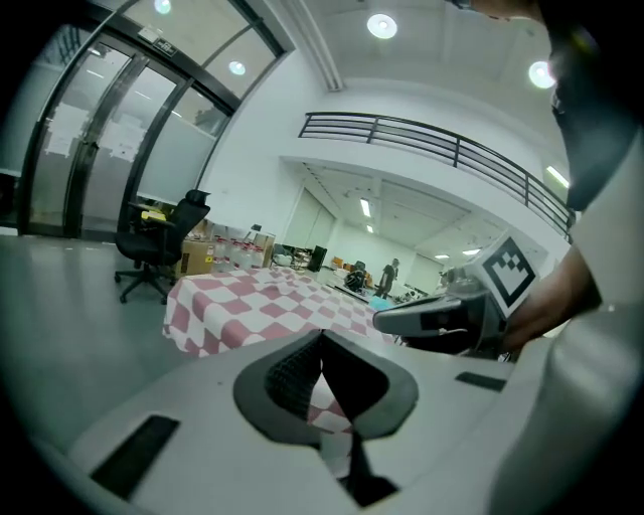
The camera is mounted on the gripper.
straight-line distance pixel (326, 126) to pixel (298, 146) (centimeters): 77
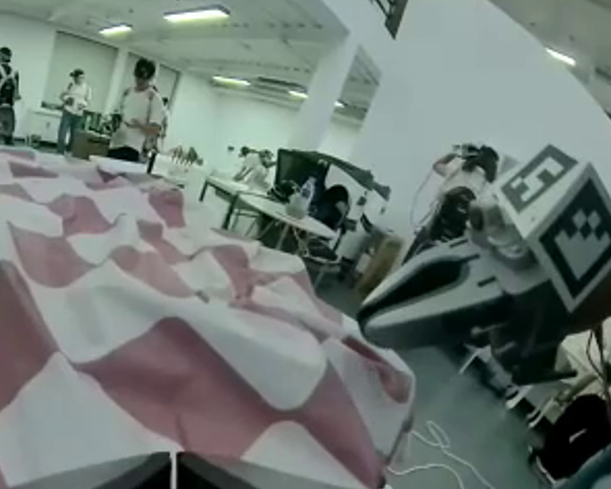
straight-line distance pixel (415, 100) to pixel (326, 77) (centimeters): 115
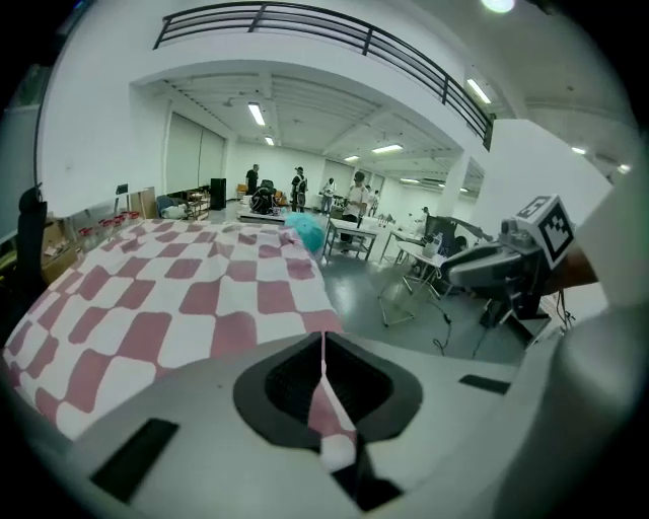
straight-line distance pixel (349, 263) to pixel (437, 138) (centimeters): 319
